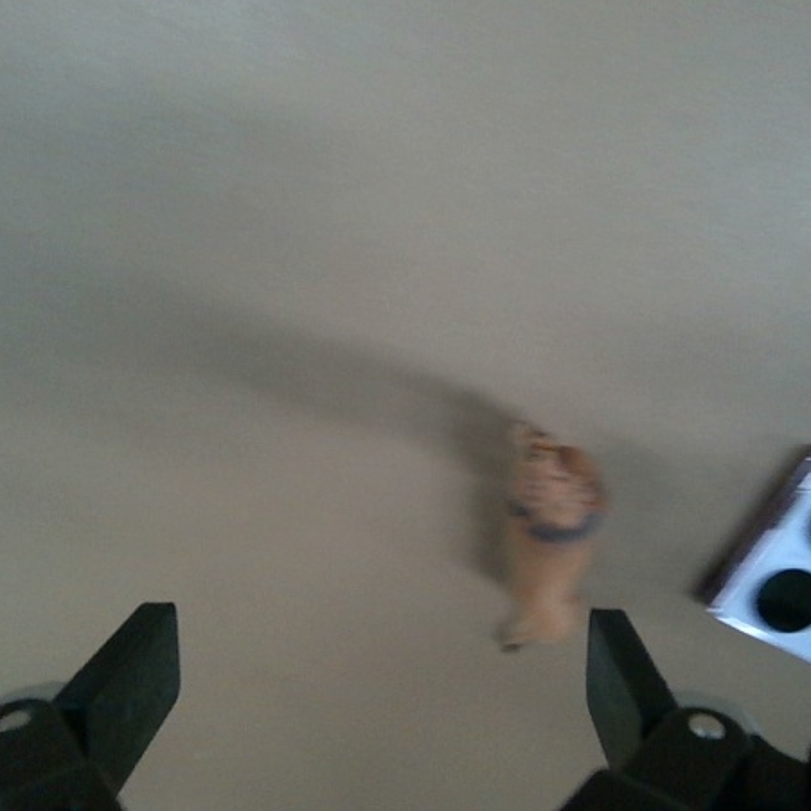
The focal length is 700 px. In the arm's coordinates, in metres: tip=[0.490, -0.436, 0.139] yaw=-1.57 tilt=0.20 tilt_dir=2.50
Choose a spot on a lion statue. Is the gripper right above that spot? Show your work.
Lion statue: at (547, 531)
Going straight down, the gripper lands at: (443, 451)
Offset right in the image: about 0.041 m
Offset up in the image: about -0.003 m
Image right, in the arm's axes = (cos(yaw), sin(yaw)) = (cos(-1.57), sin(-1.57)) = (0.001, -1.000)
Image up, in the arm's axes = (-sin(yaw), cos(yaw)) = (1.000, 0.001)
Move = offset right * image right + offset up * image up = 0.041 * (0.001, -1.000) + (-0.003) * (1.000, 0.001) = (-0.003, -0.041) m
Target = tip + move = (0.490, -0.436) + (-0.003, -0.041) = (0.487, -0.477) m
Distance to move = sqrt((-0.003)^2 + (-0.041)^2) = 0.041 m
Lined up (within 0.02 m)? 0.041 >= 0.02, so no
